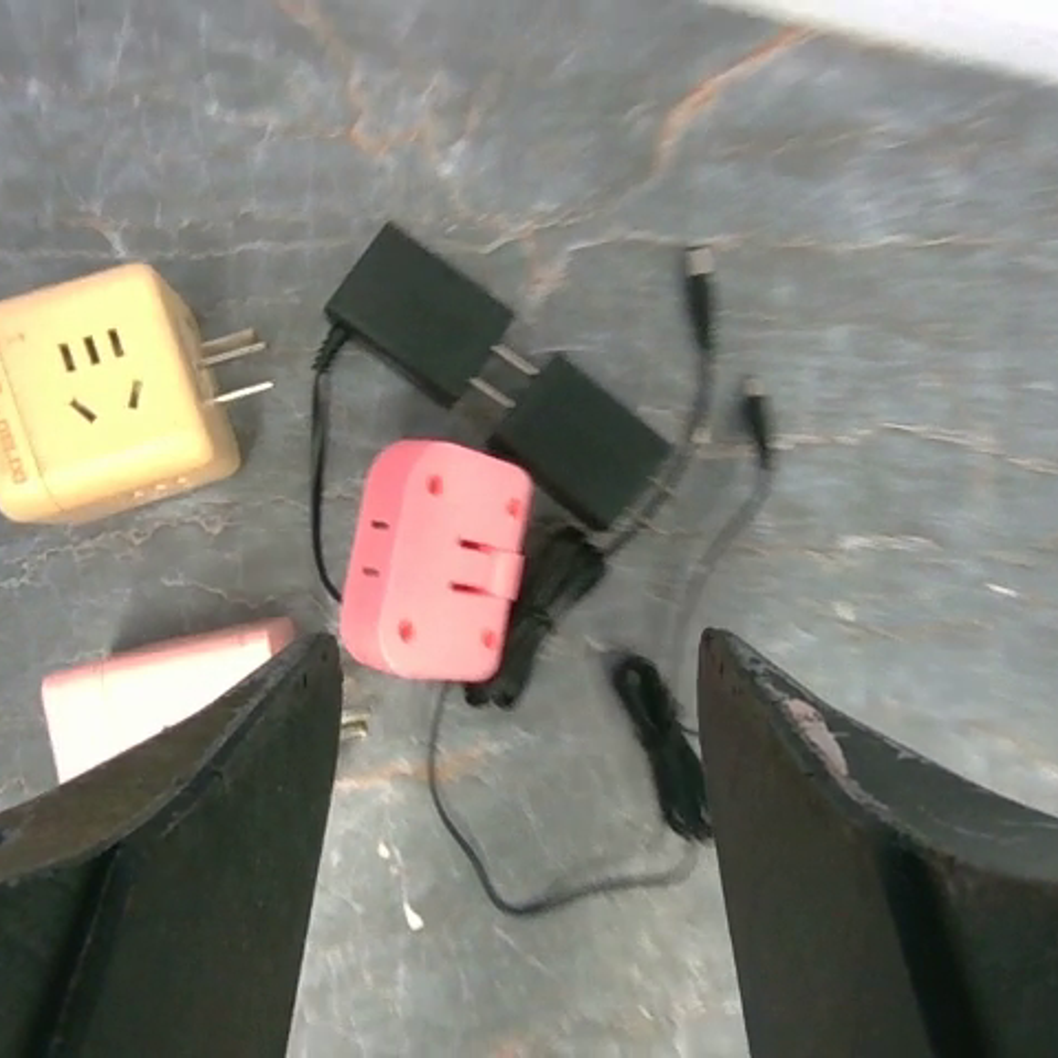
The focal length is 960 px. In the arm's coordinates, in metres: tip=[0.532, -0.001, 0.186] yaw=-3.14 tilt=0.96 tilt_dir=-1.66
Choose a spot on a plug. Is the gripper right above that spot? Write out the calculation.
Plug: pixel (433, 574)
Going straight down, the gripper lands at: (463, 628)
Error right in the image ≈ -0.009 m
Error up in the image ≈ 0.016 m
Image right, in the arm's axes = (cos(yaw), sin(yaw)) = (cos(-3.14), sin(-3.14)) = (-1.000, -0.002)
Image up, in the arm's axes = (-sin(yaw), cos(yaw)) = (0.002, -1.000)
Move = error right × image right + error up × image up = -0.009 × (-1.000, -0.002) + 0.016 × (0.002, -1.000) = (0.009, -0.016) m
New position = tip + move = (0.532, -0.001) + (0.009, -0.016) = (0.541, -0.017) m
Length of the move = √(0.009² + (-0.016)²) = 0.018 m
Lined up (within 0.02 m)? 0.018 < 0.02, so yes
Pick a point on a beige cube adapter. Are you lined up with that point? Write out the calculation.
Beige cube adapter: pixel (95, 419)
Going straight down, the gripper lands at: (463, 628)
Error right in the image ≈ -0.097 m
Error up in the image ≈ 0.055 m
Image right, in the arm's axes = (cos(yaw), sin(yaw)) = (cos(-3.14), sin(-3.14)) = (-1.000, -0.002)
Image up, in the arm's axes = (-sin(yaw), cos(yaw)) = (0.002, -1.000)
Move = error right × image right + error up × image up = -0.097 × (-1.000, -0.002) + 0.055 × (0.002, -1.000) = (0.097, -0.055) m
New position = tip + move = (0.532, -0.001) + (0.097, -0.055) = (0.629, -0.056) m
Length of the move = √(0.097² + (-0.055)²) = 0.112 m
Lined up (within 0.02 m)? 0.112 ≥ 0.02, so no
